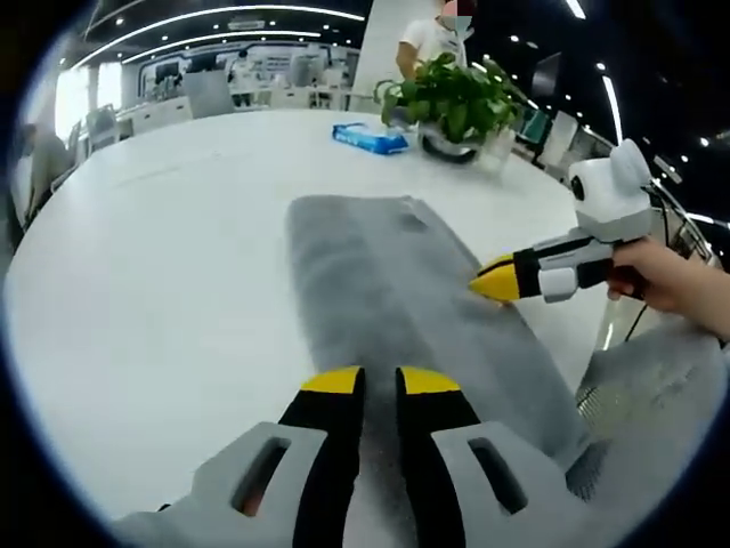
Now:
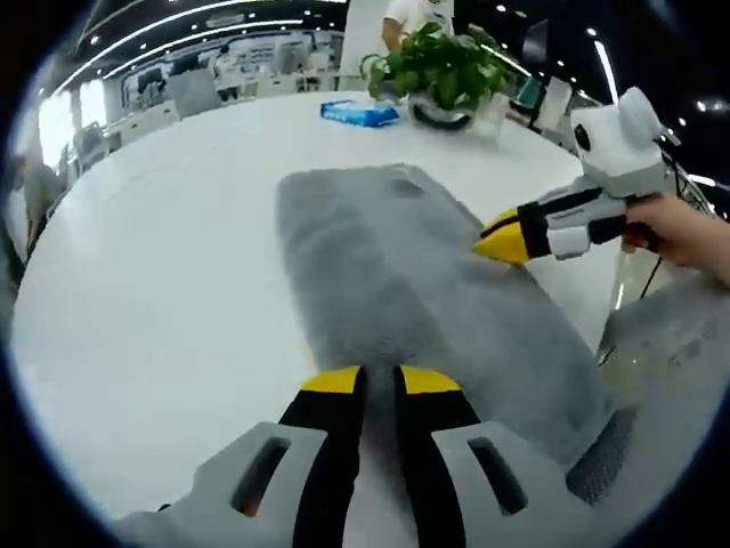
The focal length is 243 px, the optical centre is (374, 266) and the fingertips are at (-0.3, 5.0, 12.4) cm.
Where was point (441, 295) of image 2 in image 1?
[438, 328]
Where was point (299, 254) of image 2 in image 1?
[310, 273]
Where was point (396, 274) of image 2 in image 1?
[398, 305]
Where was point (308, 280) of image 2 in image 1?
[316, 298]
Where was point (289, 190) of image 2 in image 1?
[301, 211]
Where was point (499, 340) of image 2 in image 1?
[487, 374]
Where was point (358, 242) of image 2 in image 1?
[365, 271]
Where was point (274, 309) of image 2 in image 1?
[279, 322]
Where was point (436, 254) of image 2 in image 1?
[435, 288]
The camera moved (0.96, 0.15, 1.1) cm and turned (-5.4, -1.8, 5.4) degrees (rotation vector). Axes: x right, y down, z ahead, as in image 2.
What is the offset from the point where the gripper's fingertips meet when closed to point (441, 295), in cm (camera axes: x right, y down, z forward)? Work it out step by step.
Match in image 1: (438, 328)
Lens distortion: small
Corrected for the turn = (438, 328) rotated by (5.4, 1.8, -5.4) degrees = (449, 298)
Shift in x = 449 - 441 = 8 px, too small to triangulate
Depth by eye ≈ 15.8 cm
Right of the camera = (x - centre x) × depth / focal length = (441 - 374) × 15.8 / 243 = 4.4 cm
Down from the camera = (y - centre y) × depth / focal length = (295 - 266) × 15.8 / 243 = 1.9 cm
Offset = (right, down, depth) - fingertips = (4.4, 1.9, 15.8) - (-0.3, 5.0, 12.4) = (4.7, -3.1, 3.4) cm
Would the fingertips close on that exact spot? no
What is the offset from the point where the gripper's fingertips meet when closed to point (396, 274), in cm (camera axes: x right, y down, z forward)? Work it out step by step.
Match in image 1: (398, 305)
Lens distortion: small
Corrected for the turn = (398, 305) rotated by (5.4, 1.8, -5.4) degrees = (408, 279)
Shift in x = 408 - 396 = 12 px
Pixels from centre = 408 - 374 = 34 px
Depth = (focal length × move right - pixels from centre × move ahead) / shift = (243 × 0.96 - 34 × 1.1) / 12 = (233.28 - 37.4) / 12 = 195.88 / 12 = 16.3 cm
Right of the camera = (x - centre x) × depth / focal length = (396 - 374) × 16.3 / 243 = 1.5 cm
Down from the camera = (y - centre y) × depth / focal length = (274 - 266) × 16.3 / 243 = 0.5 cm
Offset = (right, down, depth) - fingertips = (1.5, 0.5, 16.3) - (-0.3, 5.0, 12.4) = (1.8, -4.5, 3.9) cm
Would the fingertips close on that exact spot? no
